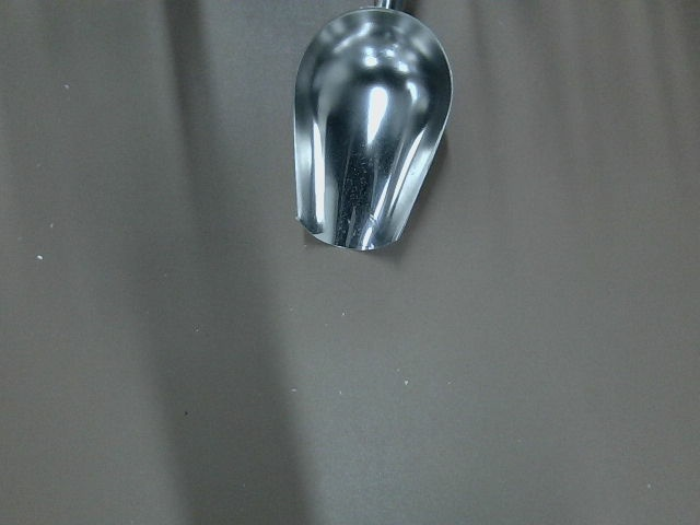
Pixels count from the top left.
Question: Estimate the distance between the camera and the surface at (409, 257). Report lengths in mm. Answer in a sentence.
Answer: The surface at (409, 257) sits about 353 millimeters away.

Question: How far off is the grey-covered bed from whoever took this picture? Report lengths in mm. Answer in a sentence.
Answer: I can't tell, because I don't see any grey-covered bed.

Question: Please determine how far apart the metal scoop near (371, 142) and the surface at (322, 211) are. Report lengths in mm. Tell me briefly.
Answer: Around 55 millimeters, point to point.

